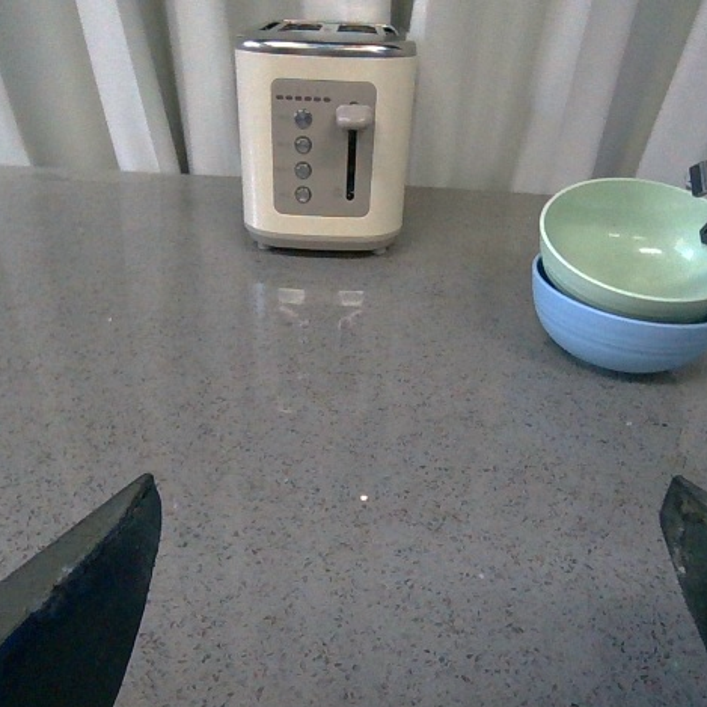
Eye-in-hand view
lateral move to align with the green bowl at pixel column 639, row 249 (cm): 21.0 right
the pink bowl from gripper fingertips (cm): pink bowl not visible
